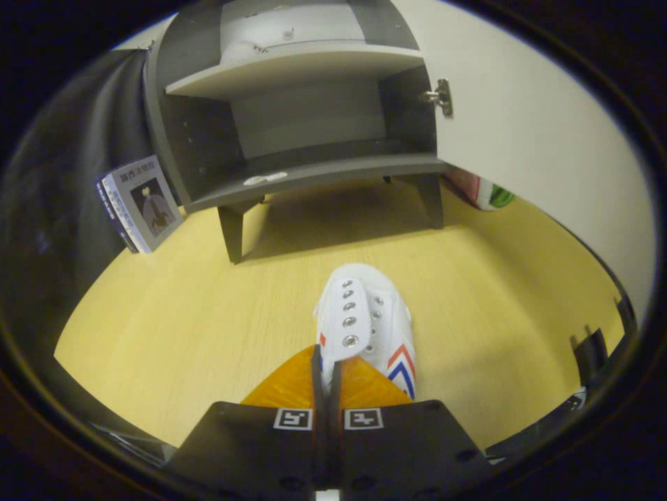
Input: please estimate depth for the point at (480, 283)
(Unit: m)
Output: 0.246 m
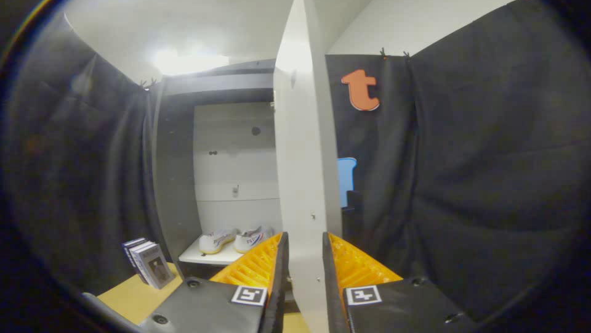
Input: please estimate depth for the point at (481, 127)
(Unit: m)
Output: 0.519 m
